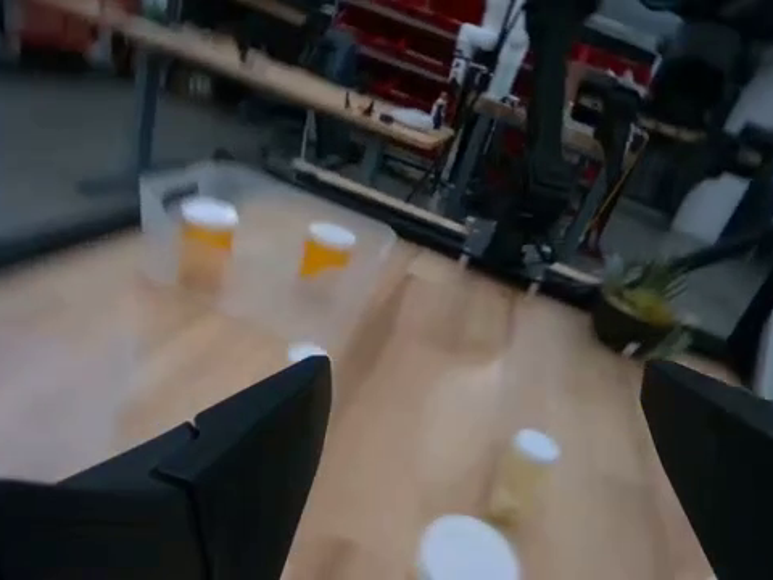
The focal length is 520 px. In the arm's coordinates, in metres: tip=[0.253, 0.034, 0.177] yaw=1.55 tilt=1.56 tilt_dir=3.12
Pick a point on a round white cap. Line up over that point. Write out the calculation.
Round white cap: at (533, 443)
Going straight down, the gripper lands: below the picture
Offset right in the picture: about 0.089 m
Offset up in the picture: about 0.172 m
Picture right, in the arm's axes = (cos(yaw), sin(yaw)) = (cos(1.55), sin(1.55)) = (0.021, 1.000)
Picture up, in the arm's axes = (-sin(yaw), cos(yaw)) = (-1.000, 0.021)
Move = offset right * picture right + offset up * picture up = 0.089 * (0.021, 1.000) + 0.172 * (-1.000, 0.021) = (-0.170, 0.093) m
Goal = tip + move = (0.253, 0.034) + (-0.170, 0.093) = (0.083, 0.127) m
Length of the move = sqrt((-0.170)^2 + 0.093^2) = 0.194 m
Lined up already (within 0.02 m)? 0.194 >= 0.02, so no
